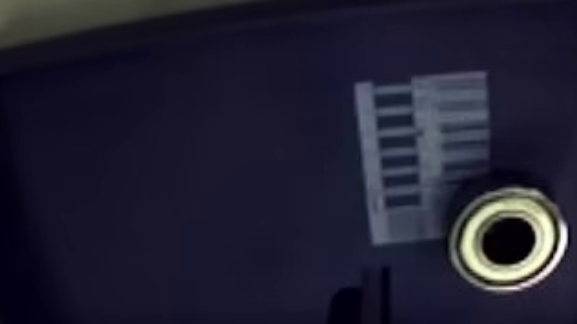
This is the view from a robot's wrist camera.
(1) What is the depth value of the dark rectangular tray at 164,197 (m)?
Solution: 0.208 m
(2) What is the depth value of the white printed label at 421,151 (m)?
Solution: 0.192 m
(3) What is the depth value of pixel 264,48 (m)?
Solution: 0.187 m
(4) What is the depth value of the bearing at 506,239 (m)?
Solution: 0.194 m
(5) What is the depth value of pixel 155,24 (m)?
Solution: 0.181 m
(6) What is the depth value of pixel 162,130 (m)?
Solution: 0.200 m
